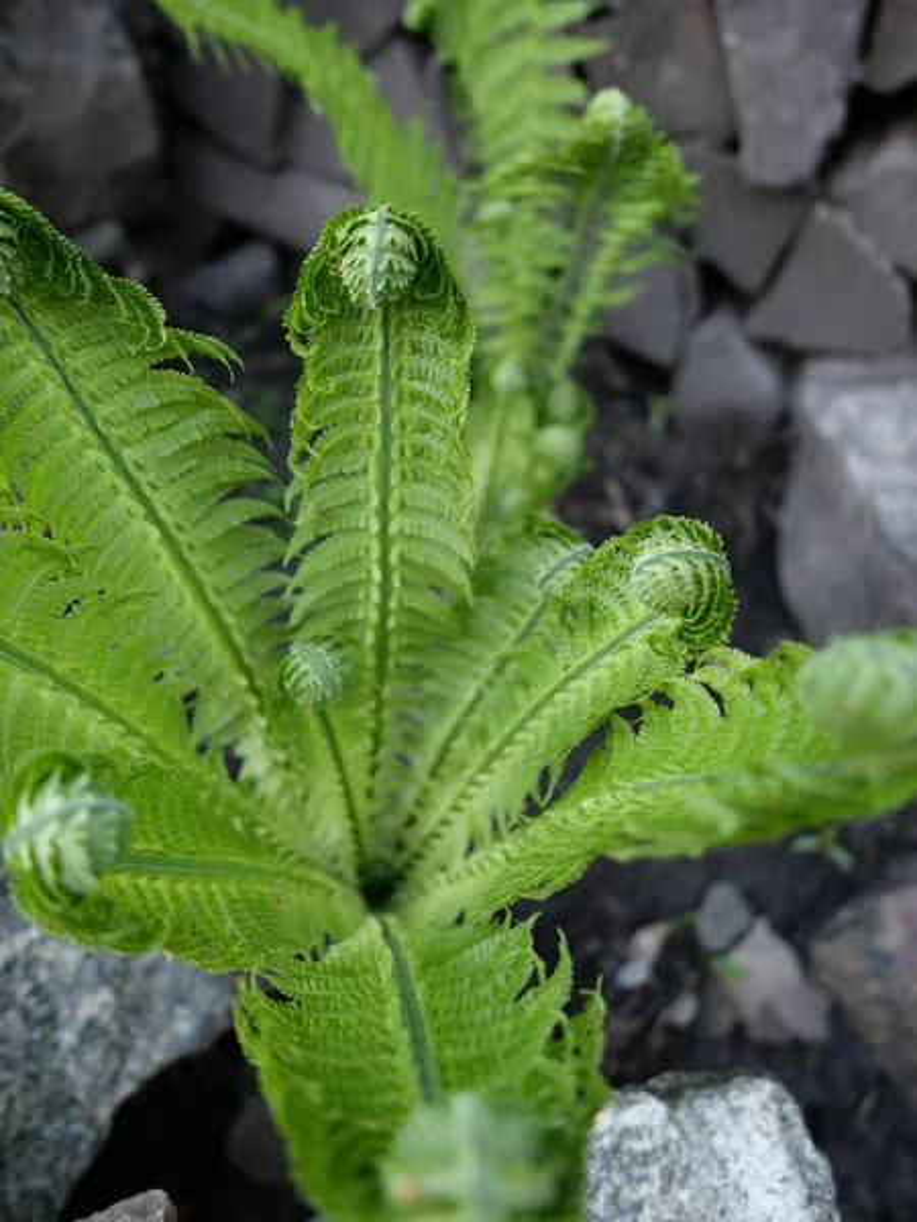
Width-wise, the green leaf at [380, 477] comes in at 2.9 inches.
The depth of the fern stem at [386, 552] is 29.0 inches.
